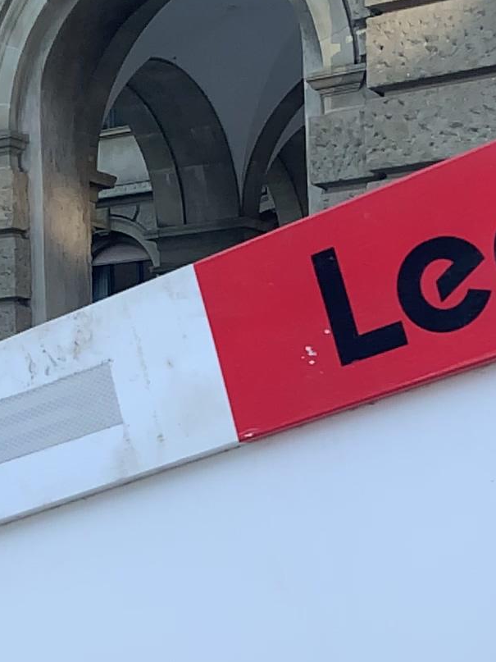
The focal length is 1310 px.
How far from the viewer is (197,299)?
103 centimetres

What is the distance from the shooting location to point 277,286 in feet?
3.26

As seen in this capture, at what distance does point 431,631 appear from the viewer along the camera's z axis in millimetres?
934

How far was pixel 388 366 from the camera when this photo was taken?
3.10ft

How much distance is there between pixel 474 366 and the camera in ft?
3.04

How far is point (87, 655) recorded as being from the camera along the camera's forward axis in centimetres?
107

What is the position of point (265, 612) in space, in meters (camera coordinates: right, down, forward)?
(0.01, 0.22, 1.00)

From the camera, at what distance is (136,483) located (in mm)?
1063

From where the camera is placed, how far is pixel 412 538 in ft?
3.10

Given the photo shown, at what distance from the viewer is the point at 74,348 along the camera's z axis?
1.07 m
